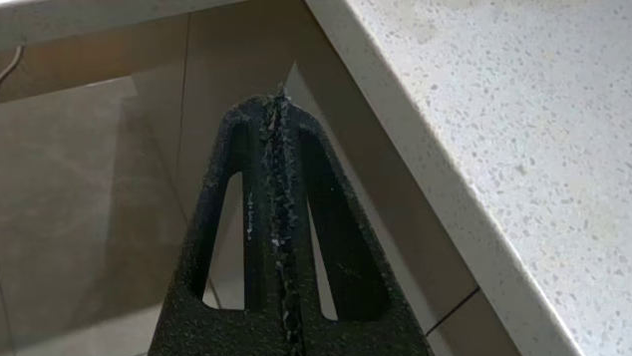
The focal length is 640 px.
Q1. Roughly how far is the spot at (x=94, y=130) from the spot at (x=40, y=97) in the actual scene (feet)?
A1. Approximately 0.5 feet.

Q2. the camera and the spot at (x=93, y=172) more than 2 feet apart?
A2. yes

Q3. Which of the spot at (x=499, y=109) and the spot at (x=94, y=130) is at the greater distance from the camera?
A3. The spot at (x=94, y=130) is the farther one.

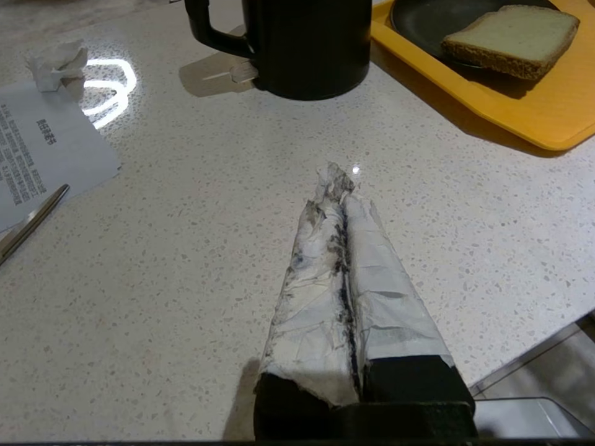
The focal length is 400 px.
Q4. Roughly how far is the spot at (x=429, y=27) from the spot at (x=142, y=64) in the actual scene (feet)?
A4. Approximately 1.2 feet.

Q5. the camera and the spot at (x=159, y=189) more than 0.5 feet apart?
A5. yes

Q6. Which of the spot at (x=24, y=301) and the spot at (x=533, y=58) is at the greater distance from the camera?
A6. The spot at (x=533, y=58) is the farther one.

